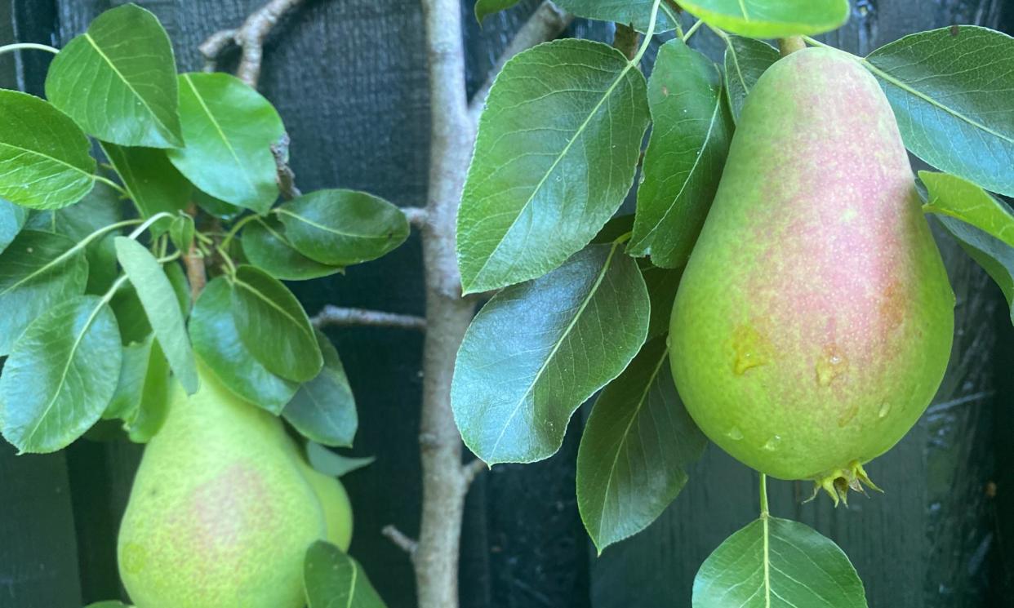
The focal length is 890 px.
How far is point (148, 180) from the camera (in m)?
0.31
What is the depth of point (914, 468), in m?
0.39
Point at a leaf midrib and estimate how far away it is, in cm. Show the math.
Pixel: (554, 164)
Endpoints: (472, 281), (629, 61)
Size in pixels = √((629 - 472)² + (281 - 61)²) = 270 px
Real size ≈ 7.2 cm
Distance from the camera = focal length · real size / size in pixels = 890 · 7.2 / 270 = 23.7 cm
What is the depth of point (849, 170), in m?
0.21
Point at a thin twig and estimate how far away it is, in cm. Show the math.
Pixel: (366, 318)
Endpoints: (314, 317), (425, 322)
Size in pixels = √((425 - 314)² + (322 - 317)²) = 111 px
Real size ≈ 4.5 cm
Distance from the camera = focal length · real size / size in pixels = 890 · 4.5 / 111 = 36.1 cm
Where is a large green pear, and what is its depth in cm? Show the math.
Pixel: (812, 283)
Endpoints: (803, 477), (824, 49)
Size in pixels = √((824 - 803)² + (477 - 49)²) = 429 px
Real size ≈ 10.1 cm
Distance from the camera = focal length · real size / size in pixels = 890 · 10.1 / 429 = 21.0 cm
